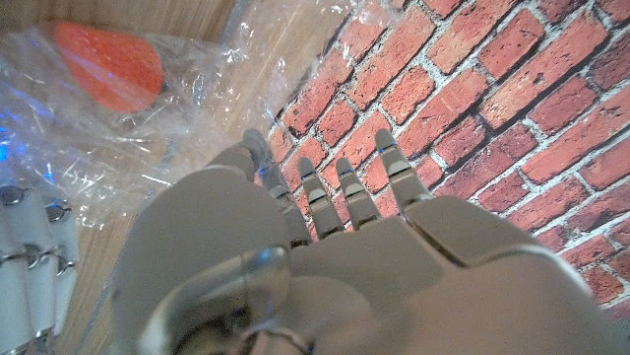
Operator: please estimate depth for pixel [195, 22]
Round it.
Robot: The estimated depth of pixel [195, 22] from the camera is 17 centimeters.
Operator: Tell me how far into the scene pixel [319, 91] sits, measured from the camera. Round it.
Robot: Pixel [319, 91] sits 46 centimeters from the camera.
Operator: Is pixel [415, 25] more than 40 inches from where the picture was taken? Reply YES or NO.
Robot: NO.
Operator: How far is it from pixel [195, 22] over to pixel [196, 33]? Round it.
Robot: A straight line from pixel [195, 22] to pixel [196, 33] would be 1 centimeter long.
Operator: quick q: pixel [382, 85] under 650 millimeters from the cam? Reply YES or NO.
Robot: YES.
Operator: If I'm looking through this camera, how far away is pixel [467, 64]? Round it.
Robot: The distance from the camera to pixel [467, 64] is 39 centimeters.
